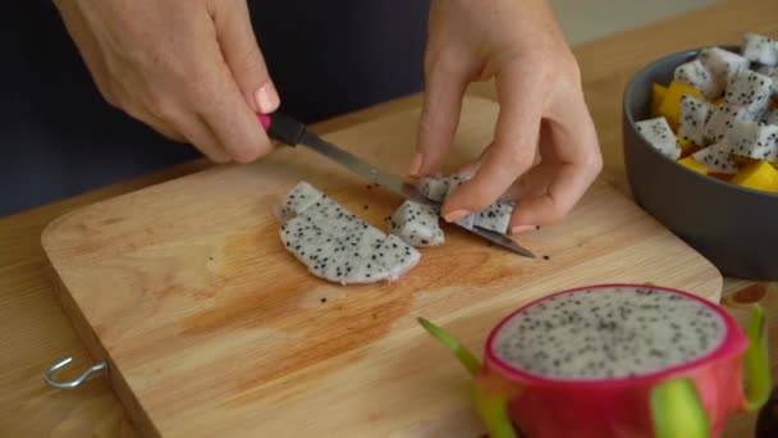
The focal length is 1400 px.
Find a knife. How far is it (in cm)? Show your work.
Pixel: (366, 169)
Endpoints: (259, 115), (532, 256)
Span in pixels = sqrt((532 - 259)^2 + (256 - 115)^2) = 307 px
Physical span ≈ 14.5 cm
Depth = focal length * physical span / span in pixels = 1400 * 14.5 / 307 = 66.1 cm
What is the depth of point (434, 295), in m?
0.61
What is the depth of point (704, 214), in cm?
61.3
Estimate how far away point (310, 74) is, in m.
0.78
